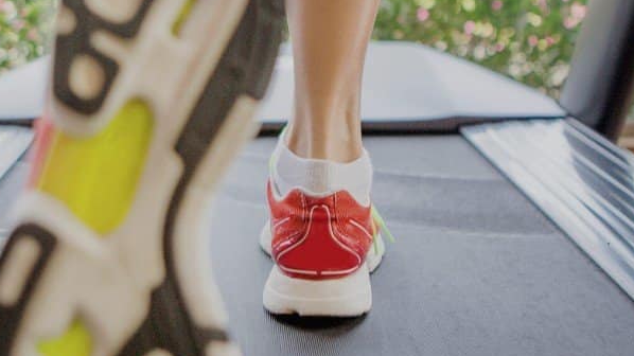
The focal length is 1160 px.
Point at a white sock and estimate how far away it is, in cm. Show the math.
Location: (320, 174)
Opposite edges: (273, 165), (370, 180)
Span in the image = √((370 − 273)² + (180 − 165)²) = 98 px
True span ≈ 6.8 cm
Distance = focal length × true span / span in the image = 1160 × 6.8 / 98 = 80.5 cm
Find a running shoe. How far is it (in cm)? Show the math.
Location: (320, 236)
Opposite edges: (316, 160), (324, 316)
Span in the image = √((324 − 316)² + (316 − 160)²) = 156 px
True span ≈ 10.6 cm
Distance = focal length × true span / span in the image = 1160 × 10.6 / 156 = 78.8 cm
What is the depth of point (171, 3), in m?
0.470
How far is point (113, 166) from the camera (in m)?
0.469
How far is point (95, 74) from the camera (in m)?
0.465
